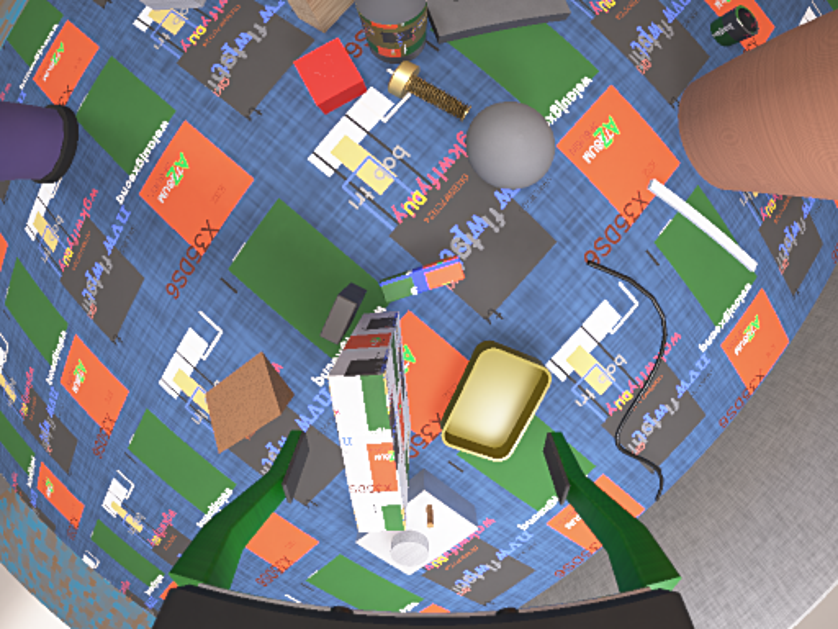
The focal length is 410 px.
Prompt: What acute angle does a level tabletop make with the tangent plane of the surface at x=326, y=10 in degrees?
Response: 90 deg

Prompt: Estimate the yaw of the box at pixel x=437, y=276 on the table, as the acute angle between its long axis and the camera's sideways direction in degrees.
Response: 18 deg

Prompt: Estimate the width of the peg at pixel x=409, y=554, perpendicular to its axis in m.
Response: 0.04 m

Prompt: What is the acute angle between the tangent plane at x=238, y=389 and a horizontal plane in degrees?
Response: 39 deg

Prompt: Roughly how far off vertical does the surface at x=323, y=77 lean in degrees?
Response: 90 deg

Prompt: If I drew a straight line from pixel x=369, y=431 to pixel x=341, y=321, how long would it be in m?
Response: 0.10 m

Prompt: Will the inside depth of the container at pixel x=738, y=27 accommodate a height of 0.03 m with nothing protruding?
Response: yes

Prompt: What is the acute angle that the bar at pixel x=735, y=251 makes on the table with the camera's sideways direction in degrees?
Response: 25 deg

